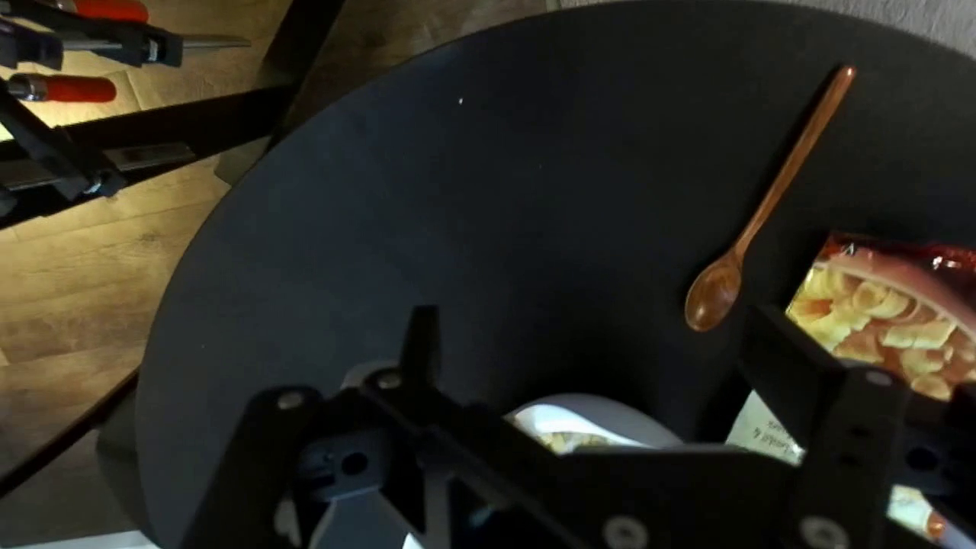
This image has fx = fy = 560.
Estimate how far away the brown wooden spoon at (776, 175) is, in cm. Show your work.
Physical size ~ 22.5 cm
Edge pixels: (693, 329), (833, 72)
Size in pixels = sqrt((833 - 693)**2 + (329 - 72)**2) = 293 px
Depth = focal length * physical size / size in pixels = 560 * 22.5 / 293 = 43.0 cm
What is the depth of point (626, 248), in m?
0.481
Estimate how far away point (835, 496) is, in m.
0.077
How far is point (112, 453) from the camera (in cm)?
96.4
